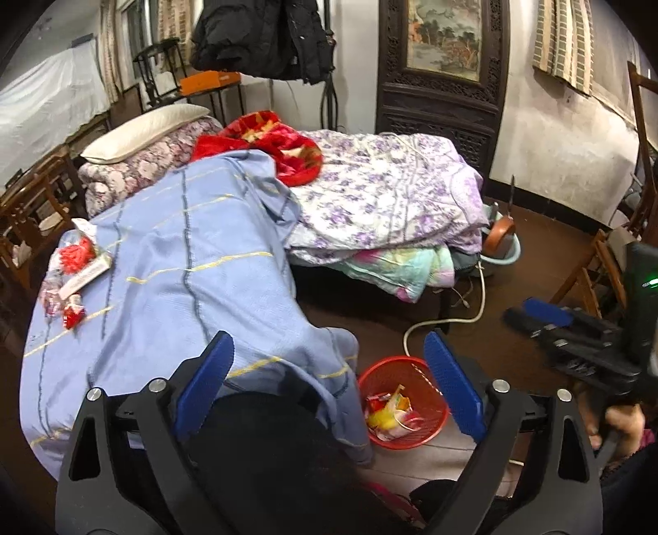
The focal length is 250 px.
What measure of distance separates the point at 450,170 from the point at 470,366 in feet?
1.760

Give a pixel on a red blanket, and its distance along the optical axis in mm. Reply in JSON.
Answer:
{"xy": [267, 144], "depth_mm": 767}

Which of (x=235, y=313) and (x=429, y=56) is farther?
(x=429, y=56)

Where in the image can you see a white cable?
[449,320]

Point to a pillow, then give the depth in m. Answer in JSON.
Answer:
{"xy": [144, 132], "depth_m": 0.833}

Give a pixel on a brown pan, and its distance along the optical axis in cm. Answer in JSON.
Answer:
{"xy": [500, 239], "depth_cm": 73.8}

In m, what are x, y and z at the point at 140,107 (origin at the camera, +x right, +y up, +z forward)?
(-1.901, 1.566, 1.637)

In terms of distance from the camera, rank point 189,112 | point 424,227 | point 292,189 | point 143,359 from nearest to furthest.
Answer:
point 143,359
point 424,227
point 292,189
point 189,112

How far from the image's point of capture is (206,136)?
990mm

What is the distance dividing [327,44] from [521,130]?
111.2 cm

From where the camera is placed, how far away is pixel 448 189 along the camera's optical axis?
1.583 ft

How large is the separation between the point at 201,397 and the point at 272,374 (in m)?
0.143

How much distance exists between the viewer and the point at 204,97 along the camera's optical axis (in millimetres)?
1356

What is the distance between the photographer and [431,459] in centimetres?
47.3

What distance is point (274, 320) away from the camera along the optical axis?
0.222m

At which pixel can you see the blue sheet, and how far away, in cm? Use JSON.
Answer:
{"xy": [185, 264], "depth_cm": 26.8}

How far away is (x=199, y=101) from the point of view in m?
1.374

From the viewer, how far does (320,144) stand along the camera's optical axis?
0.973 m

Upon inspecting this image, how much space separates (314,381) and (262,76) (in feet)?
3.557

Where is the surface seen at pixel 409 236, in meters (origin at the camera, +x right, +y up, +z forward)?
(0.168, 0.056, 0.514)

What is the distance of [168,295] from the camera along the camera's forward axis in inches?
9.37

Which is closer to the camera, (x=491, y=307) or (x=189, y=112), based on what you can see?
(x=491, y=307)

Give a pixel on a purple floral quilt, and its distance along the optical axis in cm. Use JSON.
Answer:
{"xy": [383, 194], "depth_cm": 59.8}
